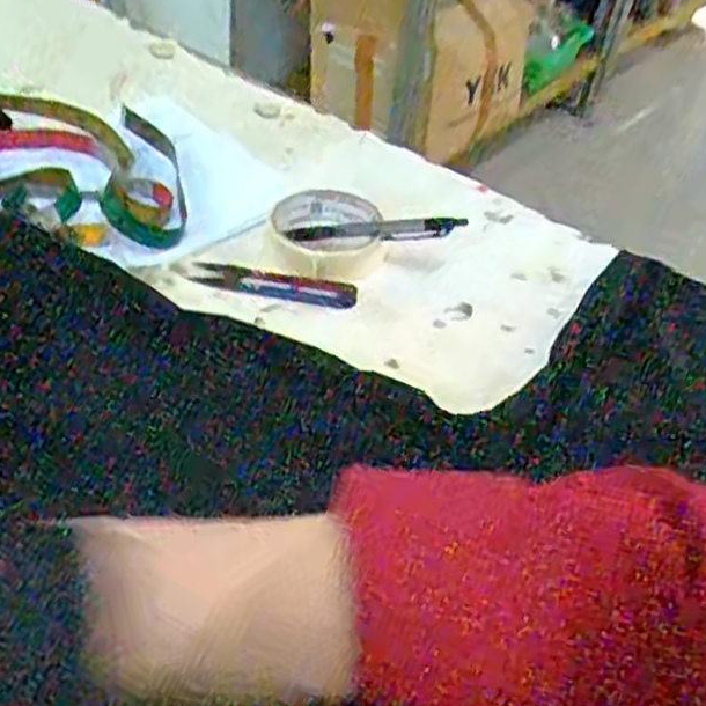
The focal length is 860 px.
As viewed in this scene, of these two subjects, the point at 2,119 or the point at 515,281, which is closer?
the point at 515,281

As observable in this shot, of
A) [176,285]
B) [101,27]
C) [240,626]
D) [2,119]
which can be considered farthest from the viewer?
[101,27]

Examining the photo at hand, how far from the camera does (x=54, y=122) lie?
707mm

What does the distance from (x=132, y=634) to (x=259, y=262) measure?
1.255ft

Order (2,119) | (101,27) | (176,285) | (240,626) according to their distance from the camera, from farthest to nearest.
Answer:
(101,27)
(2,119)
(176,285)
(240,626)

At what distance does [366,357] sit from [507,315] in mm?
106

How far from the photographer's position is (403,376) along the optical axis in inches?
21.85

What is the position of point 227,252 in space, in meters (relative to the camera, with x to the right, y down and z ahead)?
(-0.088, -0.070, 0.600)

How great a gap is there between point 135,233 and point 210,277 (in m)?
0.066

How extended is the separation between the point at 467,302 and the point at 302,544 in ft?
1.209

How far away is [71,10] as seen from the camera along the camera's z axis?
100.7 cm

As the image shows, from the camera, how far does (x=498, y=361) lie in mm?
569

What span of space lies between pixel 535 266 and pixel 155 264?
0.887 feet

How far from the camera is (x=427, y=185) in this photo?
757 mm

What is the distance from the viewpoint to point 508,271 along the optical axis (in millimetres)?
626

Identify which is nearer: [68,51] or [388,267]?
[388,267]

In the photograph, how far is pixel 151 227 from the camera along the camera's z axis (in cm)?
60.8

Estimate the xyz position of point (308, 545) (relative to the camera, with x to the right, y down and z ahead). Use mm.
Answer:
(-13, 55, 247)

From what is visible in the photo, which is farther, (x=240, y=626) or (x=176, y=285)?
(x=176, y=285)

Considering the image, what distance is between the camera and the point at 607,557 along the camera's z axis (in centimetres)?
26.7

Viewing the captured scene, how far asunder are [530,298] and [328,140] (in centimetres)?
28.9

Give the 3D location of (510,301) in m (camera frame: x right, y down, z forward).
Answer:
(0.108, -0.035, 0.598)

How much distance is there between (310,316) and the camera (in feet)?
1.893
